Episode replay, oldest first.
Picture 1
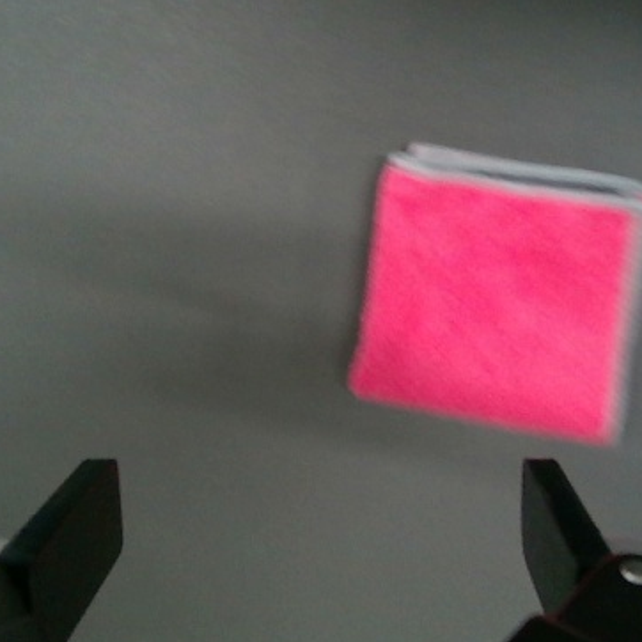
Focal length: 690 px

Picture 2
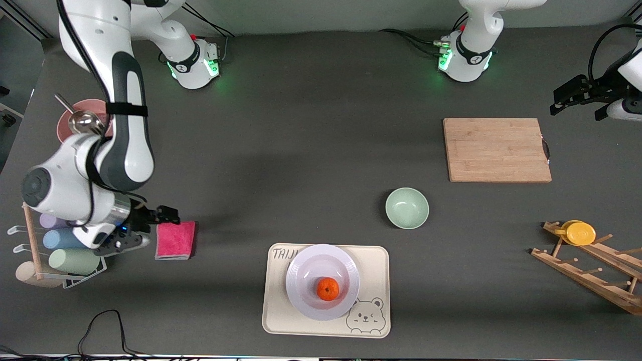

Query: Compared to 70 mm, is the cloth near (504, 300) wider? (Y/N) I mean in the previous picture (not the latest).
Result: Y.
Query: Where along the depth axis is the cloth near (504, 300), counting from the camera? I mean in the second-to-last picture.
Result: 311 mm.
